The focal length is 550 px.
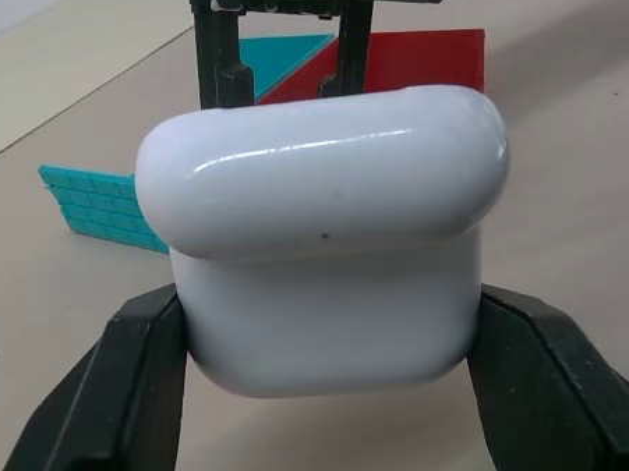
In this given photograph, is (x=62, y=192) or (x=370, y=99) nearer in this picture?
(x=370, y=99)

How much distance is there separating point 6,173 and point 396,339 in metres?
0.29

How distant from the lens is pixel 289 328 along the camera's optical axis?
0.09 m

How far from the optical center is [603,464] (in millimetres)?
61

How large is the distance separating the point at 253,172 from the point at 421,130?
2.2 cm

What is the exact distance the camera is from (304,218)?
0.07m

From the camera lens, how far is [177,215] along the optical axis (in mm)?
70

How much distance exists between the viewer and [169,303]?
0.280 feet

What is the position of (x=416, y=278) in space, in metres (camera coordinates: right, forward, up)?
(0.015, 0.083, -0.006)

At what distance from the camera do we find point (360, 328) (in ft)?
0.28

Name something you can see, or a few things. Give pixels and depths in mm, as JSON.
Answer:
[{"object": "white case", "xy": [328, 243], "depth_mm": 74}]

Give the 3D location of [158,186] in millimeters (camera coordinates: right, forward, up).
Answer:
(-20, 70, 6)

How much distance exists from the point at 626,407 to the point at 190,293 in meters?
0.06

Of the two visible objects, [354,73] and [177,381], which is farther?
[354,73]

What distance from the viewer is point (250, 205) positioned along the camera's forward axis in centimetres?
7.0

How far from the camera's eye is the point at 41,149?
324 millimetres

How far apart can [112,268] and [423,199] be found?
0.522ft
